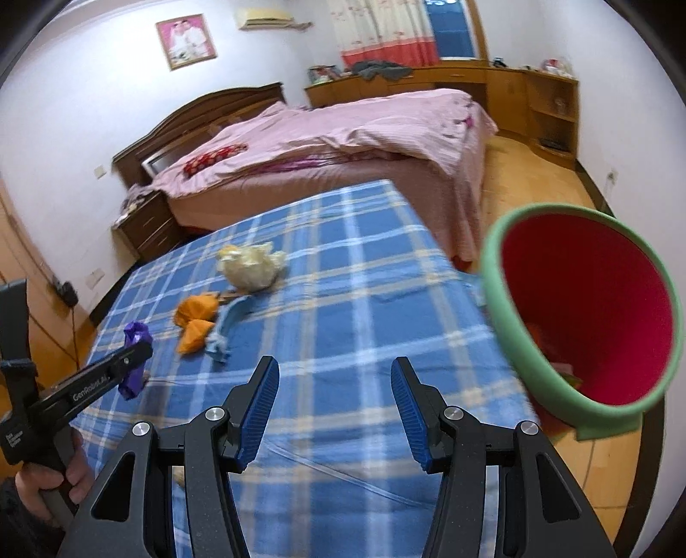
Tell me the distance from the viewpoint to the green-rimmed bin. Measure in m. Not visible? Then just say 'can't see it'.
Approximately 0.15 meters.
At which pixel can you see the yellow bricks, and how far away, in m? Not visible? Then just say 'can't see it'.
can't see it
